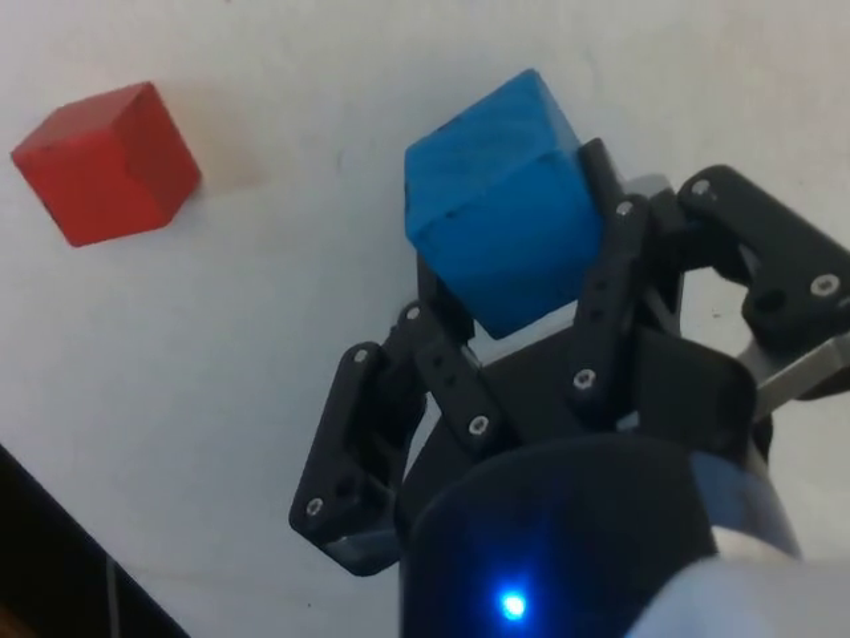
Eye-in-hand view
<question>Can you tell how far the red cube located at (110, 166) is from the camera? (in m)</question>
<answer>0.339 metres.</answer>
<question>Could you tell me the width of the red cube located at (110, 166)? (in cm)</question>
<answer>6.6 centimetres.</answer>
